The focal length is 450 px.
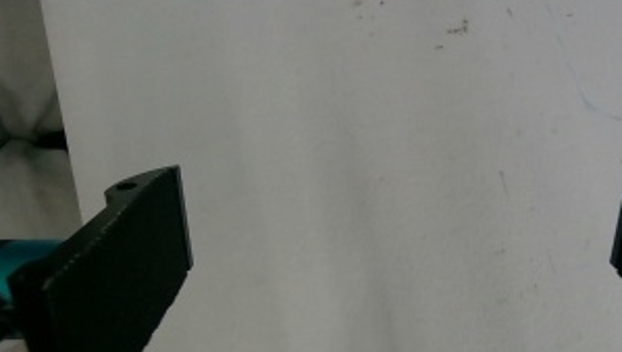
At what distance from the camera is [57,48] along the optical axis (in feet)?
0.910

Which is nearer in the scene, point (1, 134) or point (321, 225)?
point (321, 225)

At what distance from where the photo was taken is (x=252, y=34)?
0.896 feet

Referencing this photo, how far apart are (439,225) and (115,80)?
207 millimetres

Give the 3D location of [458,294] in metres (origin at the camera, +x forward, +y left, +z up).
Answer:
(0.251, -0.083, -0.067)

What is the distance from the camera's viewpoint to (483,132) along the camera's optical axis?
26.1 centimetres

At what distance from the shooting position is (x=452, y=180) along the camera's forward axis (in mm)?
259

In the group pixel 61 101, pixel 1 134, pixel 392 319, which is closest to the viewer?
pixel 392 319

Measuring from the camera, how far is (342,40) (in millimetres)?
270

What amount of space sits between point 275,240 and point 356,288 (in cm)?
5.3

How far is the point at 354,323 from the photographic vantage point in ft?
0.827

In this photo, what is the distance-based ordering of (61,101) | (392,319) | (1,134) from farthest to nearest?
(1,134)
(61,101)
(392,319)

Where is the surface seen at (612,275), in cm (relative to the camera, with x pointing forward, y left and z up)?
(24.9, -17.4, -5.8)

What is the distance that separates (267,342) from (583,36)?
0.263 metres

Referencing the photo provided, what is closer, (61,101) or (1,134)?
(61,101)

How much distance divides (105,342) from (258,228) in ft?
0.612

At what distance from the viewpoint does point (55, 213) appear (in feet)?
1.293

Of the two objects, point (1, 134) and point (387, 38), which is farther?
point (1, 134)

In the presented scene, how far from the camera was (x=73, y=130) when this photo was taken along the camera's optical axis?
0.887 ft

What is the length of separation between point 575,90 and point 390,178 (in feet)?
0.419

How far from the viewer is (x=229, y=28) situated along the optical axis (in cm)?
27.4

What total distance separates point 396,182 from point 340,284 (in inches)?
2.58

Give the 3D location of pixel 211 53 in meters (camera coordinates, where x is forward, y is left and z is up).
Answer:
(0.273, 0.059, 0.074)
